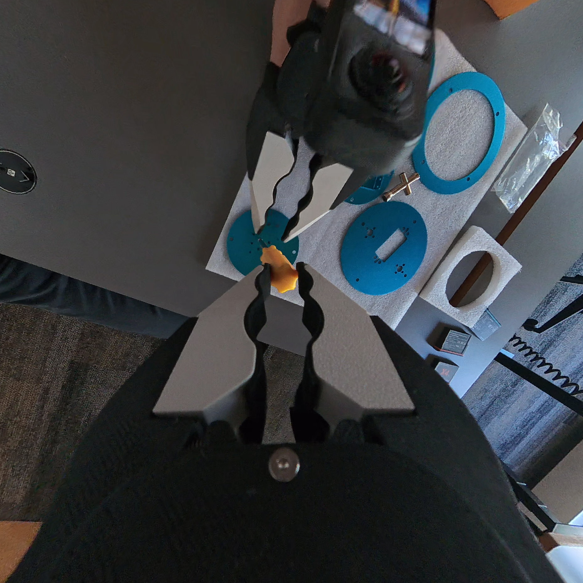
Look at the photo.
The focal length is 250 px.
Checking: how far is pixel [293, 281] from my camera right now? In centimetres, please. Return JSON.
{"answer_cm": 14.7}
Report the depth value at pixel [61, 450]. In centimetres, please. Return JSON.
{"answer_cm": 113.5}
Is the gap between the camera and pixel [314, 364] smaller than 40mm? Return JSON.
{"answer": false}
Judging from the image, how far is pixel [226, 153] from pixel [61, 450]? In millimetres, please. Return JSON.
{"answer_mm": 1575}
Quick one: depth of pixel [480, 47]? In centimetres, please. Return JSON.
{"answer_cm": 26.2}
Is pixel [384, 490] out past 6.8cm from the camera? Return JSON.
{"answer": false}
